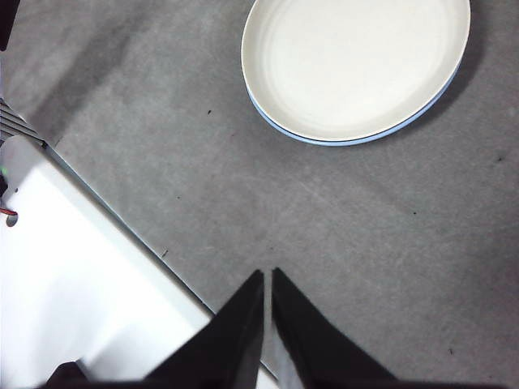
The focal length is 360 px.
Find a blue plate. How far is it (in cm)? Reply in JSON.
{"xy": [369, 138], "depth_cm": 31.4}
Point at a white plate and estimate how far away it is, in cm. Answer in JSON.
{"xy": [357, 66], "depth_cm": 34.7}
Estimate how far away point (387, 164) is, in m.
0.323
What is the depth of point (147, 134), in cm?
41.9
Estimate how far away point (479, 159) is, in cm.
29.9
